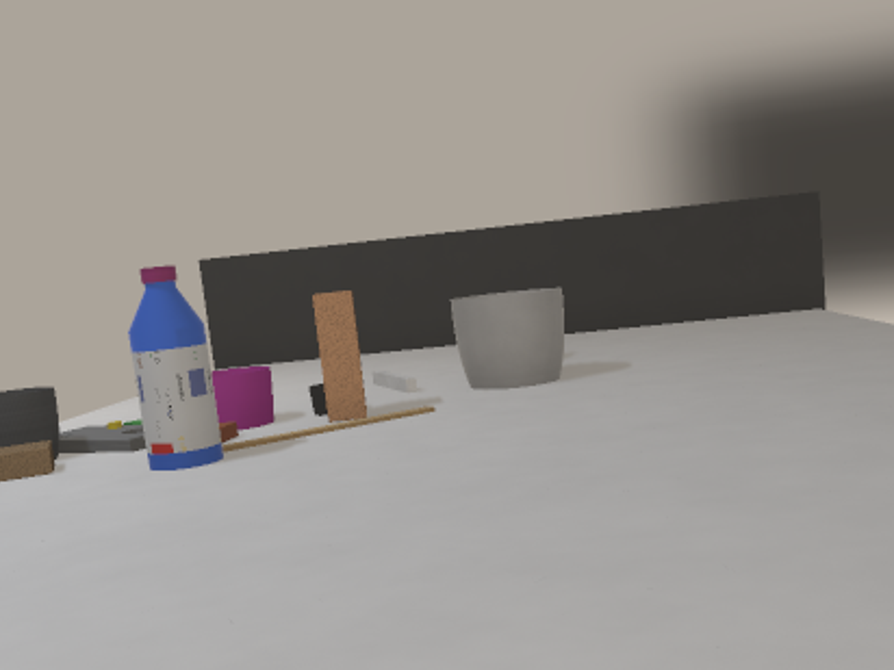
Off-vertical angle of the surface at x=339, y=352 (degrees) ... 0°
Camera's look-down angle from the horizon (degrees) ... 4°
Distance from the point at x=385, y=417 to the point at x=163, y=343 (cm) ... 25.4 cm
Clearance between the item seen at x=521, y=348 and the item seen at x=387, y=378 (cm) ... 6.1 cm
